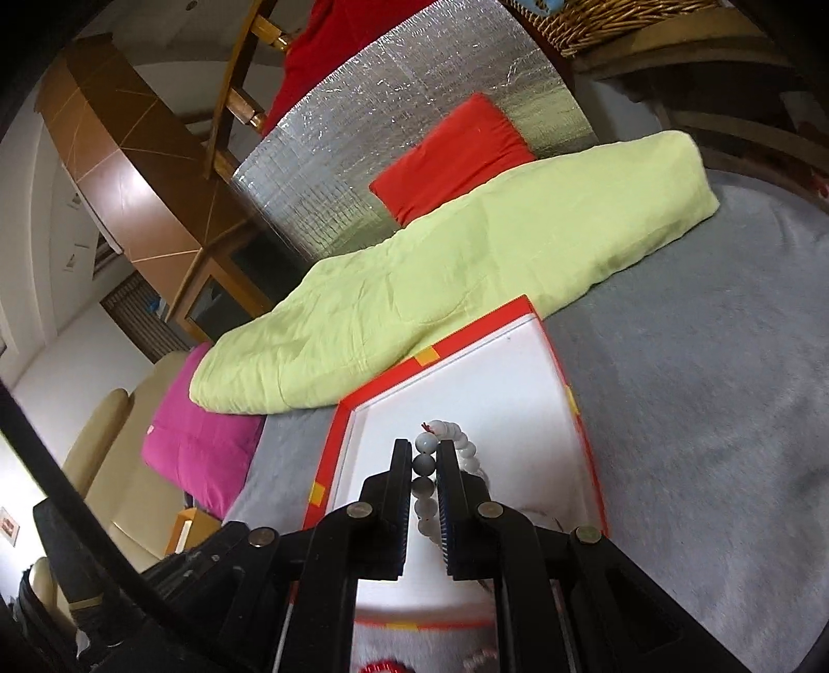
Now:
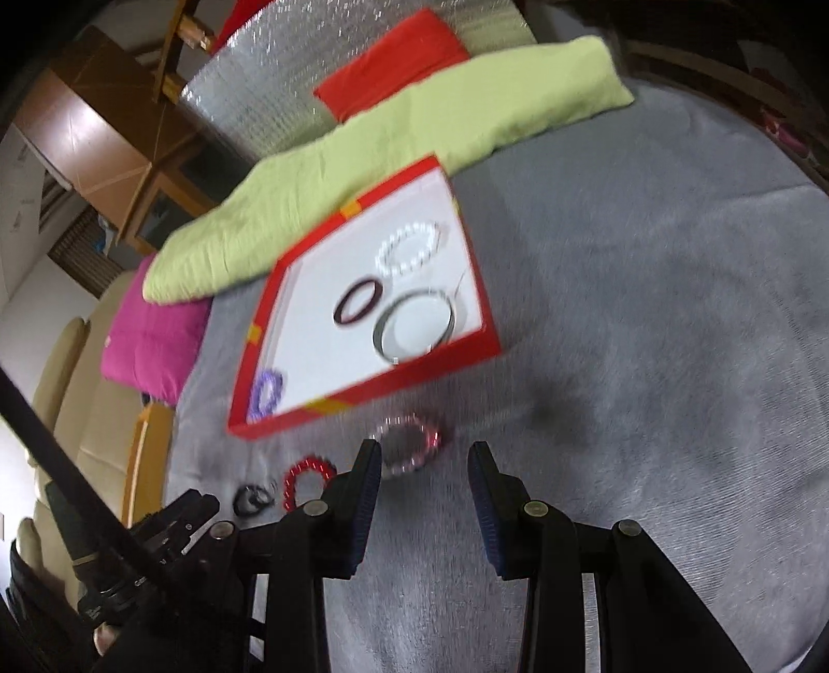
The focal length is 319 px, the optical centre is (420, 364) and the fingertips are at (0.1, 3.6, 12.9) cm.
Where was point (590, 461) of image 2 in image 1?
out of view
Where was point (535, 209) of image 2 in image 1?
[654, 391]
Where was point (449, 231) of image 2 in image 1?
[555, 412]
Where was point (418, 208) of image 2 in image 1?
[510, 364]
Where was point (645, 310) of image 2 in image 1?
[760, 531]
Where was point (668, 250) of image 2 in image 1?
[786, 442]
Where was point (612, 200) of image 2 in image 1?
[730, 372]
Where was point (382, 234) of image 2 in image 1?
[464, 389]
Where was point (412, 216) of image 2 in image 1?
[502, 373]
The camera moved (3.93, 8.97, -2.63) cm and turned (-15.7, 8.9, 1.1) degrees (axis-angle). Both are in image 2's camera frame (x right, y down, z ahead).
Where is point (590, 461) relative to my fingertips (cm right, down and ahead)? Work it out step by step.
Same point in image 1: out of view, so can't triangulate
Depth by eye ≈ 12.9 cm
Right of the camera ≈ 7.9 cm
Down from the camera ≈ 4.5 cm
Offset = (right, down, depth) − fingertips = (7.9, 4.5, 12.9) − (0.1, 3.6, 12.9) = (7.8, 0.9, 0.0) cm
Between the fingers? no
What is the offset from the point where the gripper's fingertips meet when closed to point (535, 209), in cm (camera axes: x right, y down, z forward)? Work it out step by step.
Same point in image 1: (654, 391)
Lens distortion: too large to triangulate
Depth by eye ≈ 22.6 cm
Right of the camera ≈ 9.4 cm
Down from the camera ≈ -12.7 cm
Offset = (right, down, depth) − fingertips = (9.4, -12.7, 22.6) − (0.1, 3.6, 12.9) = (9.3, -16.3, 9.7) cm
Between the fingers? no
